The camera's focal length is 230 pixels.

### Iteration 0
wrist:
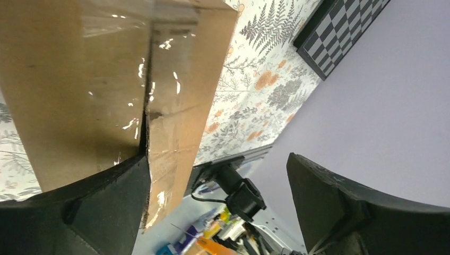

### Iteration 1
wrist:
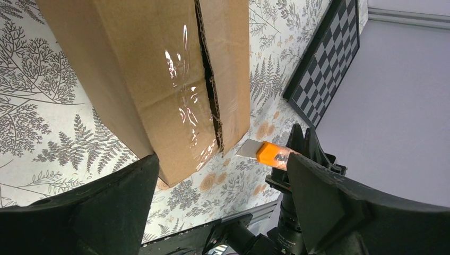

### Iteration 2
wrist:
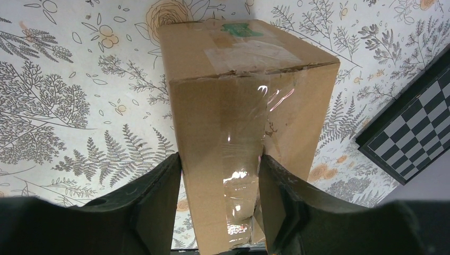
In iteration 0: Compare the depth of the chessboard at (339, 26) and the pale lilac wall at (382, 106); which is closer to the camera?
chessboard
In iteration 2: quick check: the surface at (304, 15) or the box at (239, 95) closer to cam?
box at (239, 95)
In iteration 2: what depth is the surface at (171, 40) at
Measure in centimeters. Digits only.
15.0
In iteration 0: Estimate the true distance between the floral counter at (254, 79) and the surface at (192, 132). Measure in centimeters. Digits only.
30.6
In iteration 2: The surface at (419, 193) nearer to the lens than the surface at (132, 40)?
no
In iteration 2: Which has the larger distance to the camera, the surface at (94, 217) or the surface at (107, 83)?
surface at (107, 83)
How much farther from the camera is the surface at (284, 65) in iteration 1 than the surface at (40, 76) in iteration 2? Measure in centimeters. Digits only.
28.2
